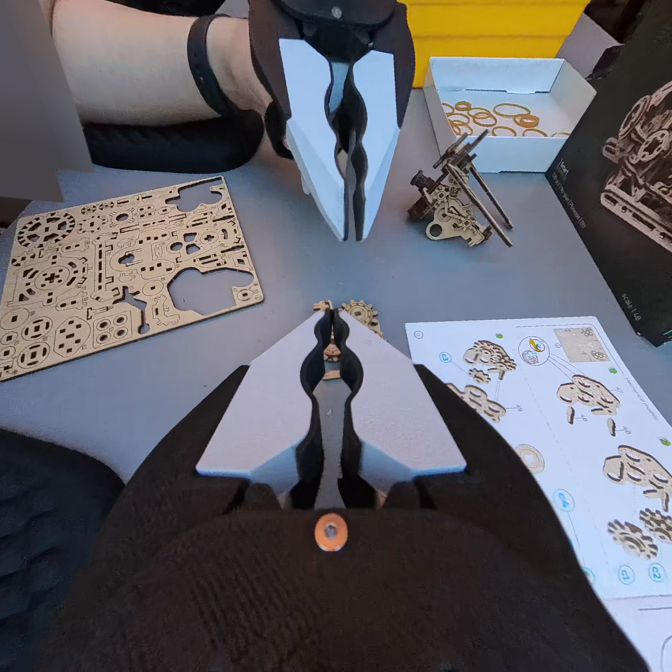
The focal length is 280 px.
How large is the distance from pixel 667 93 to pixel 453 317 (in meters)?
0.190

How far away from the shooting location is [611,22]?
2658mm

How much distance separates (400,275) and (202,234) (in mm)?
172

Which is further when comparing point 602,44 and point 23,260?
point 602,44

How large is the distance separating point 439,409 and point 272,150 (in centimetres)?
33.5

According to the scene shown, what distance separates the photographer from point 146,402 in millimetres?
175

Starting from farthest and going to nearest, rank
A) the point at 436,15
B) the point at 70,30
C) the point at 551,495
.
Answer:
the point at 436,15 → the point at 70,30 → the point at 551,495

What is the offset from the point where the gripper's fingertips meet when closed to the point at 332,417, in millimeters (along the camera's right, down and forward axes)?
(-1, 62, 18)

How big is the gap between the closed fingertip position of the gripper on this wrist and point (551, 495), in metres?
0.149

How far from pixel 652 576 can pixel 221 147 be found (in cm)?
42.7

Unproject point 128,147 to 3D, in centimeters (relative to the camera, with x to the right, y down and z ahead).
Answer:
(-20.6, -18.7, 28.0)

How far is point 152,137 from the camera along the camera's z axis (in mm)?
280

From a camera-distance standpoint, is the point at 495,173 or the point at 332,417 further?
the point at 495,173

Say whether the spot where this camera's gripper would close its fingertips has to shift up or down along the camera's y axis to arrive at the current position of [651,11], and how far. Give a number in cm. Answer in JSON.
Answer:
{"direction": "up", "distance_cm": 20.4}

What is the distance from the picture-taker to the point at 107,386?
0.180 metres

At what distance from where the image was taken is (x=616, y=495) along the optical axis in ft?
0.479

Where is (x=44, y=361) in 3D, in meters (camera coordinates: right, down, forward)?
(-0.192, 0.016, 0.185)

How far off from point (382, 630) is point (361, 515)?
15 mm

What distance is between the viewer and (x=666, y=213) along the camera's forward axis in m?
0.180

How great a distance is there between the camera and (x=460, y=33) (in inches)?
13.07

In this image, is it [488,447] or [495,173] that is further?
[495,173]

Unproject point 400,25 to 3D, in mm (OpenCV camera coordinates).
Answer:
(37, -177, 161)

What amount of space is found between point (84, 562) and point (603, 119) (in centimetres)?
43.2

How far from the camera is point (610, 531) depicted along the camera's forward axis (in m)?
0.139

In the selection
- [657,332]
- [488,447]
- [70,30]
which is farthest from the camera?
[70,30]

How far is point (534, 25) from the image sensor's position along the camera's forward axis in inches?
12.89

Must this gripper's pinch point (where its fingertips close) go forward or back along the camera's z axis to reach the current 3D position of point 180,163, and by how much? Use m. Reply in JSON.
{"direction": "forward", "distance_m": 0.129}
